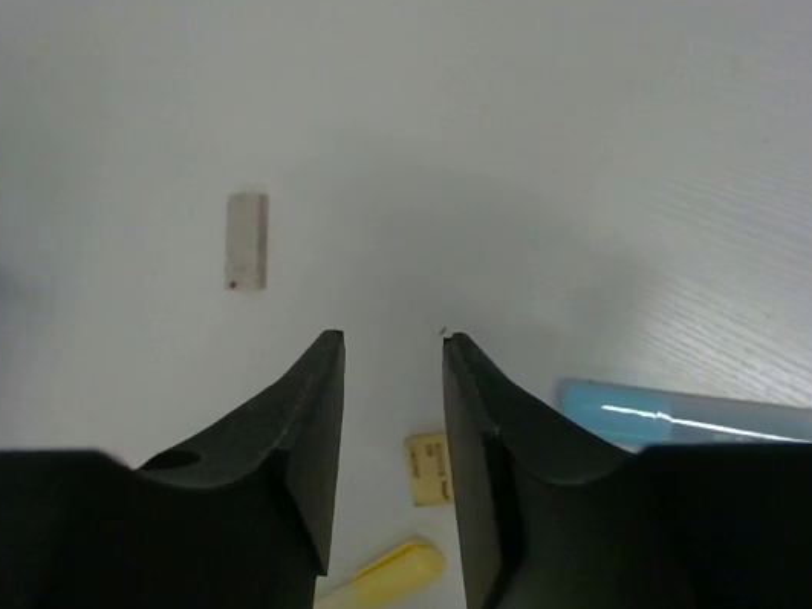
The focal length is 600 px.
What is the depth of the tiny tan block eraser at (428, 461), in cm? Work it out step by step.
Physical size: about 3.3 cm
Edge pixels: (425, 433), (434, 503)
Size in the image = sqrt((434 - 425)^2 + (503 - 433)^2) = 71 px
Distance from the camera = focal length * physical size / size in the image = 600 * 3.3 / 71 = 27.9 cm
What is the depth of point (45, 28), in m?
0.409
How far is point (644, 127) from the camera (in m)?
0.278
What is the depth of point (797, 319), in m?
0.252
